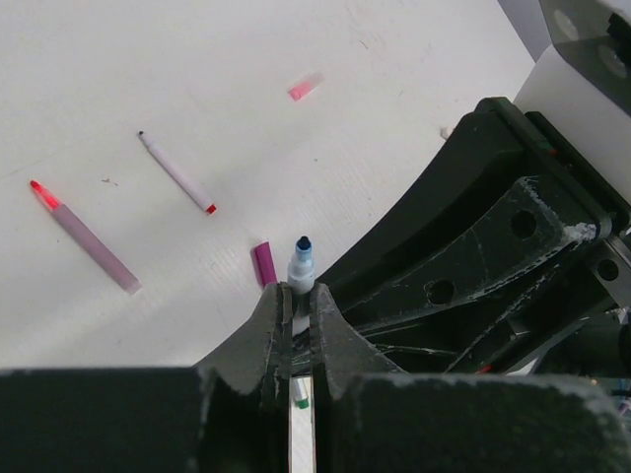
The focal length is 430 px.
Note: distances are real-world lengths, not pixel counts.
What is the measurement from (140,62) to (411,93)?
0.979ft

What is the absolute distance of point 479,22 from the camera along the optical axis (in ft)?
1.965

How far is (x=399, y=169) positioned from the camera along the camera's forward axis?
18.36 inches

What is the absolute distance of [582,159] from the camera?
0.128m

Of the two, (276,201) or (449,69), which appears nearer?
(276,201)

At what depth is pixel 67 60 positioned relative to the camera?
330 mm

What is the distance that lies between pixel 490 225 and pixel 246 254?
261mm

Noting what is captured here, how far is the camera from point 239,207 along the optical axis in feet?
1.214

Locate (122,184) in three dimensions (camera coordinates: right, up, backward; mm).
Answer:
(-150, 40, -329)

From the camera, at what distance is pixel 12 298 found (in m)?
0.280

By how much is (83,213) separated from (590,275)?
31.4 cm

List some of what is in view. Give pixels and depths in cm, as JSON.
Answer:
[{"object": "pale pink cap", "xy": [305, 87], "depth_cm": 43.1}]

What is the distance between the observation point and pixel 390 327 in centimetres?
16.4

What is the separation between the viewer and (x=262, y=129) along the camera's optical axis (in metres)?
0.398

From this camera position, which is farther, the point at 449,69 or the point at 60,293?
the point at 449,69

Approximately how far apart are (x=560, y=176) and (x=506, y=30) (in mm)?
614

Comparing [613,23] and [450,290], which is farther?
[450,290]

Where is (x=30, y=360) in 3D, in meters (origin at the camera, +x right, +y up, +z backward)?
(-0.190, -0.082, -0.277)
